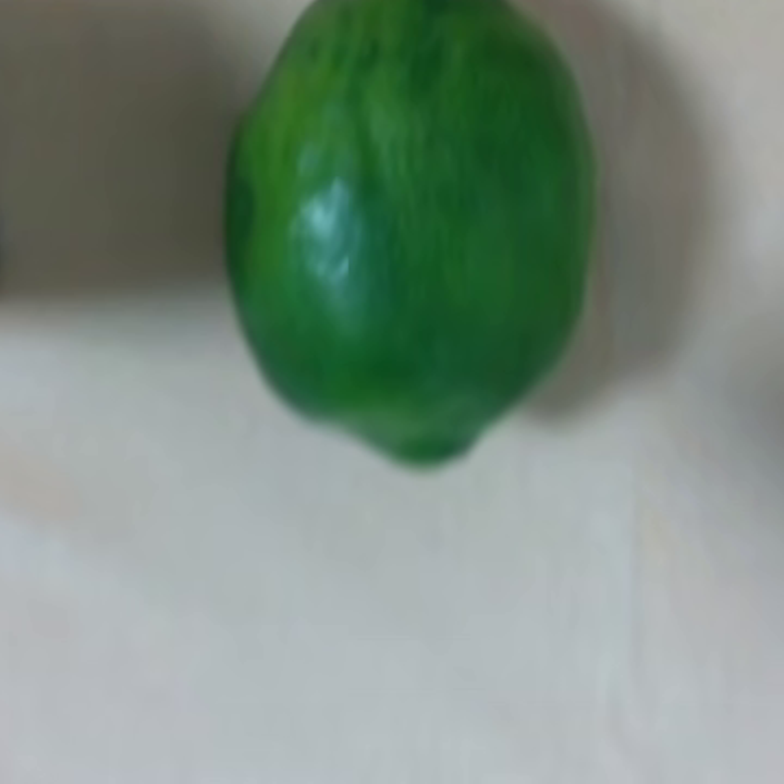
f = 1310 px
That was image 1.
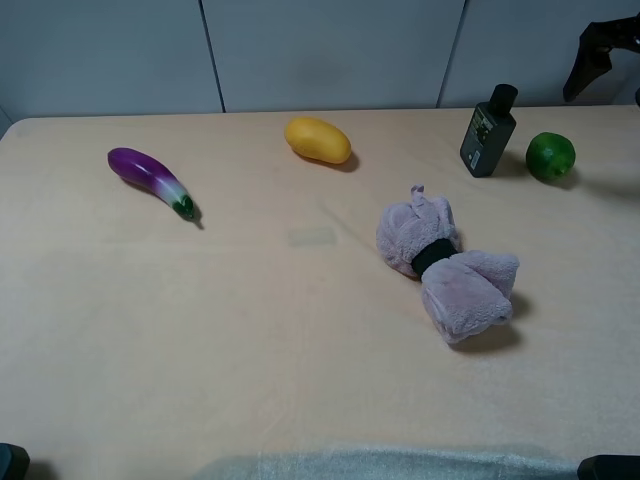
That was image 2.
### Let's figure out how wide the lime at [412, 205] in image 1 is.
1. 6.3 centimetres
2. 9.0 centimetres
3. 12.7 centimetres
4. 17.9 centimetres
1.

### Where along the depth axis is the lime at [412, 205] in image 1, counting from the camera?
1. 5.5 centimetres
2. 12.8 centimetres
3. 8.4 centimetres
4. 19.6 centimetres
4.

